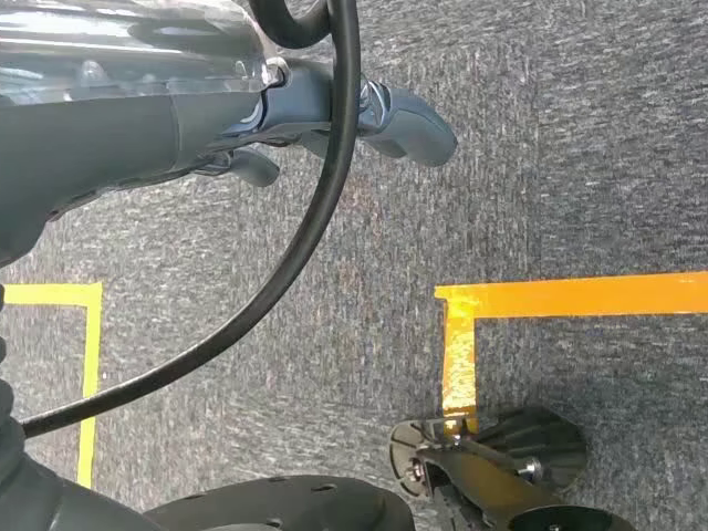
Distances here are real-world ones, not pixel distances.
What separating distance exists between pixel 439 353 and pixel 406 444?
0.420 feet

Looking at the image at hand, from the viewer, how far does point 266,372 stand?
0.77 meters

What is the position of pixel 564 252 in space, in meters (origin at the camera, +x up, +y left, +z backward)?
(0.015, -0.255, -0.595)

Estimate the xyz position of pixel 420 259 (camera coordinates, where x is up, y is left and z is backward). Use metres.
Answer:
(0.008, -0.092, -0.677)

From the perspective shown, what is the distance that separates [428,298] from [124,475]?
69.2 centimetres

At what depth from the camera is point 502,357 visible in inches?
24.28

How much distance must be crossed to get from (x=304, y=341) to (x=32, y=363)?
0.71m

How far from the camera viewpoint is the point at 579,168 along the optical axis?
0.59 metres

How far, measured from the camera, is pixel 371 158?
2.359 feet

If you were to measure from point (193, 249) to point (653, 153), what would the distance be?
27.67 inches

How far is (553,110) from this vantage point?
24.10 inches

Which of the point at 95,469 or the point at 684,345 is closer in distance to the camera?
the point at 684,345

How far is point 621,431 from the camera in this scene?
1.816ft

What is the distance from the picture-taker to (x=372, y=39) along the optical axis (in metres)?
0.73

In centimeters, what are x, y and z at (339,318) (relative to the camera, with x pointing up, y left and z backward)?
(-7.9, 2.4, -72.6)

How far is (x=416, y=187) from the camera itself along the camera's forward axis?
0.69 meters

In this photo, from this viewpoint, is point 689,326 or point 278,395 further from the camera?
point 278,395

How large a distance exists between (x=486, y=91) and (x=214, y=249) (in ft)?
1.65

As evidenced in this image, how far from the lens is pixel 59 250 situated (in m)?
1.02

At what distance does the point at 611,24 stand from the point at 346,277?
46.4 centimetres

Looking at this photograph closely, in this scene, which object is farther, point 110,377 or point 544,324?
point 110,377
